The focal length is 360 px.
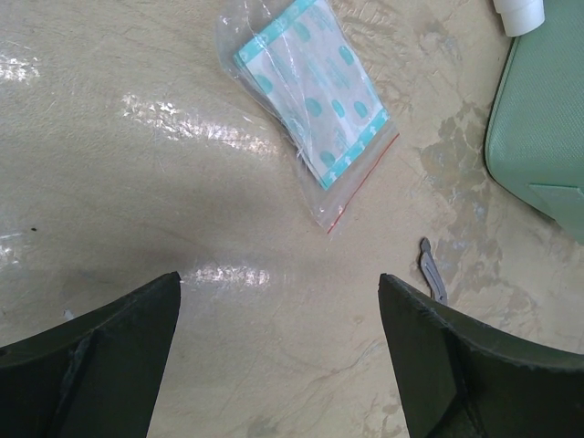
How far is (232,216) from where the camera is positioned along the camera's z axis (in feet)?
0.614

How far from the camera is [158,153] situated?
16.3 cm

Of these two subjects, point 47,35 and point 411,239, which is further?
point 411,239

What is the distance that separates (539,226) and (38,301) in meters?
0.417

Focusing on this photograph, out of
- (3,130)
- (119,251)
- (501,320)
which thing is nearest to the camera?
(3,130)

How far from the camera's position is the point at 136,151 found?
158mm

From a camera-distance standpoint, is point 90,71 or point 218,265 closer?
point 90,71

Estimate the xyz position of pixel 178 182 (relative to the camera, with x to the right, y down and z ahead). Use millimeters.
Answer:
(-57, -19, 170)

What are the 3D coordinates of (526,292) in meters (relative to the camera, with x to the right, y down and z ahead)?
(0.242, 0.074, 0.372)

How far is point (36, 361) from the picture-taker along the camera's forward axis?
6.6cm

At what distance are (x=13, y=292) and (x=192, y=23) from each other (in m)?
0.139

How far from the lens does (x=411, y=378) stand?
108 millimetres

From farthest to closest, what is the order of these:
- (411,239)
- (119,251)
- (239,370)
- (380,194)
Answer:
(411,239) → (380,194) → (239,370) → (119,251)

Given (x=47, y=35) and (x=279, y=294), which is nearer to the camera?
(x=47, y=35)

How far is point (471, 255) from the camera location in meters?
0.307

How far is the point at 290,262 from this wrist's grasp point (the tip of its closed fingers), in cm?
6.3

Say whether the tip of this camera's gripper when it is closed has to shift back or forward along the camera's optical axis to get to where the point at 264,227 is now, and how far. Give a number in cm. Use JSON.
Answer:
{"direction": "forward", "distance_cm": 5.0}

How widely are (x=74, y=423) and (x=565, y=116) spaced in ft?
1.006

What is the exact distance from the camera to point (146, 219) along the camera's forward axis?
16.5 centimetres

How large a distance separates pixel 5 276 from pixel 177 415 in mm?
110

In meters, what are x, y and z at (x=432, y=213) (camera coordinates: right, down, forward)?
(0.103, -0.007, 0.270)

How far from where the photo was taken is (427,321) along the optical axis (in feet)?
0.311

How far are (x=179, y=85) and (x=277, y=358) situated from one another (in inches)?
6.39

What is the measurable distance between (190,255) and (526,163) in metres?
0.248

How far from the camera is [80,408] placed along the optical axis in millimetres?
78

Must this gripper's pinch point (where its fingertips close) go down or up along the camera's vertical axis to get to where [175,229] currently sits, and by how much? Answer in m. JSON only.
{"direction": "up", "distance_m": 0.021}

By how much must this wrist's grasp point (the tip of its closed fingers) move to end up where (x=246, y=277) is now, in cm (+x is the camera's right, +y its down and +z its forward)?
(-2.0, 0.7, 4.9)
